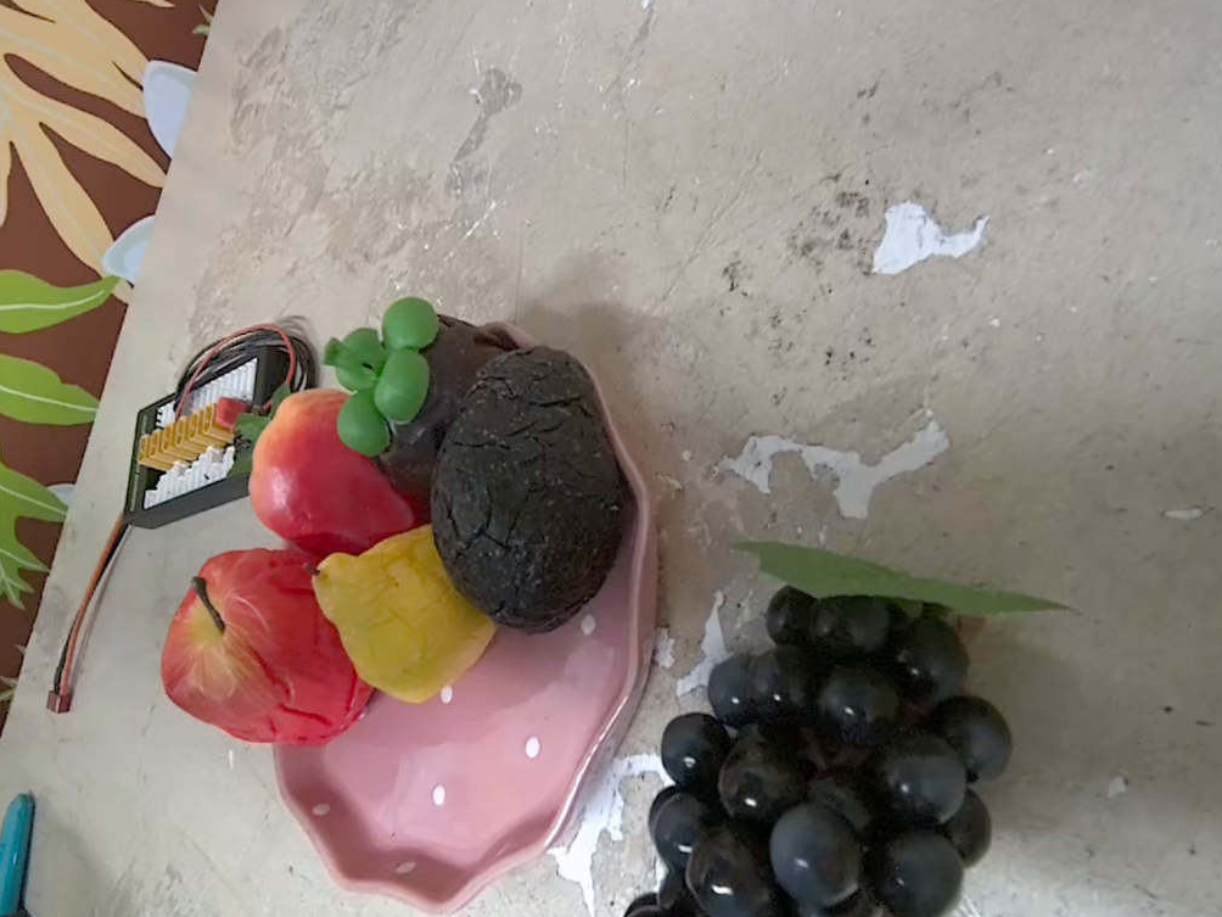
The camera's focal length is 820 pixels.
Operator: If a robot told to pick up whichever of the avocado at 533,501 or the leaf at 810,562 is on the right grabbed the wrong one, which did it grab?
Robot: the avocado
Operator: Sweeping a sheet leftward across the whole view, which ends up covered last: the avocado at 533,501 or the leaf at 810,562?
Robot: the avocado
